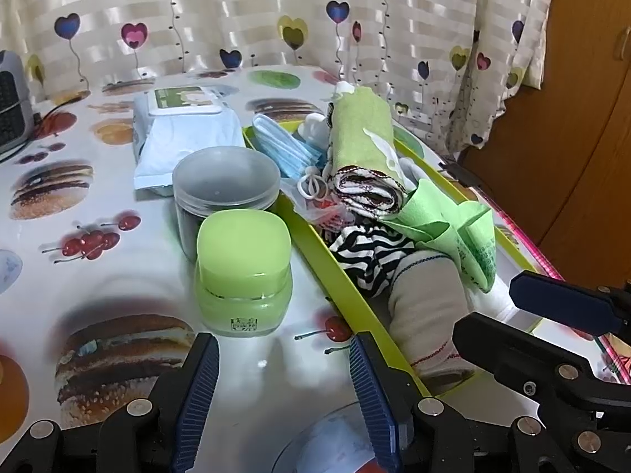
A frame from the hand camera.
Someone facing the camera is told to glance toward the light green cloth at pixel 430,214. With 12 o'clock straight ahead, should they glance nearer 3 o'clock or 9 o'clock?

9 o'clock

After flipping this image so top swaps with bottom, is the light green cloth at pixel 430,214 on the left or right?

right

